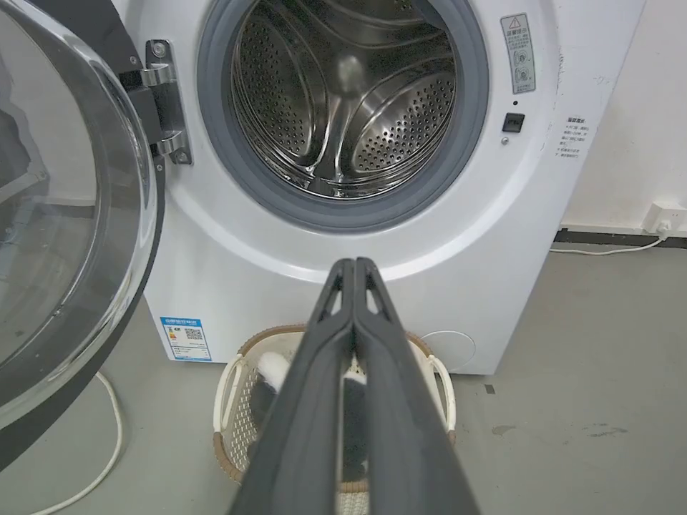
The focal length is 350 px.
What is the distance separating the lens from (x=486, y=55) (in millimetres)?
382

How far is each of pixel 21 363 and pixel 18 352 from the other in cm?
1.6

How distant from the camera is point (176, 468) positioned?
52.7cm

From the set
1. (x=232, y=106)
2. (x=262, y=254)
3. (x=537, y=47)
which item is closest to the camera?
(x=537, y=47)

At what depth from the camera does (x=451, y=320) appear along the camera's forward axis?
0.56 m

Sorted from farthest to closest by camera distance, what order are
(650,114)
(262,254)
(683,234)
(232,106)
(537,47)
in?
(683,234)
(650,114)
(262,254)
(232,106)
(537,47)

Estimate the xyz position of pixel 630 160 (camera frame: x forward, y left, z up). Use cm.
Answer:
(93.3, -81.9, 28.0)

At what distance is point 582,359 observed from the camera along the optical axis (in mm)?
710

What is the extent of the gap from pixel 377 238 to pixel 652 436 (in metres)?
0.63

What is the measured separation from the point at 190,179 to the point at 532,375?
716 mm

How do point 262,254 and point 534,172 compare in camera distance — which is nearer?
point 534,172

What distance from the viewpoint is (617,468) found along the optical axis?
0.52 meters

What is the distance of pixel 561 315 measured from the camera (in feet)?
2.70

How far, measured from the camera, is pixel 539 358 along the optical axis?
28.06 inches

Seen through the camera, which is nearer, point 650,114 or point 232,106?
point 232,106

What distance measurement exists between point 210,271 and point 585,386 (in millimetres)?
741

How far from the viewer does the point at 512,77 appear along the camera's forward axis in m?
0.39

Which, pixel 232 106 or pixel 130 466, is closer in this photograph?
pixel 232 106

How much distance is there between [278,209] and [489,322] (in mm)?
385

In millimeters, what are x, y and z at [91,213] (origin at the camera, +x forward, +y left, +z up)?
(346, 243, 42)

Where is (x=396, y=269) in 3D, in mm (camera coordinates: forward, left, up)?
(525, -80, -19)

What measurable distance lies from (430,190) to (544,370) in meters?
0.50

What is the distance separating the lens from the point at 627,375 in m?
0.67
